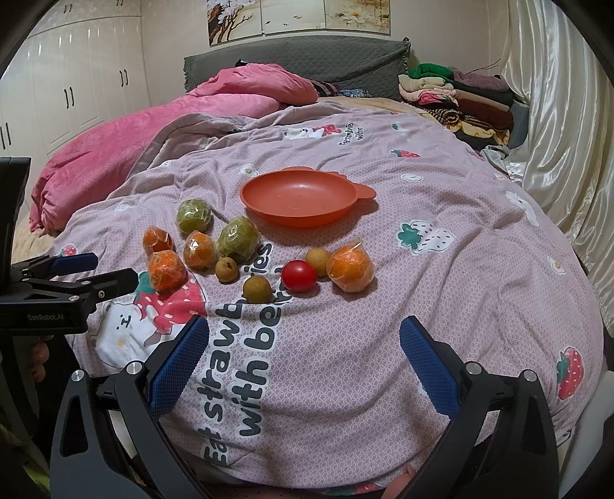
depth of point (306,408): 136 mm
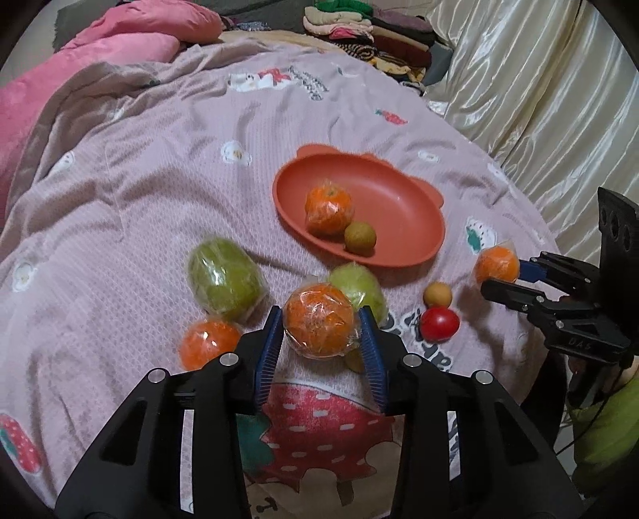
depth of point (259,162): 233 mm
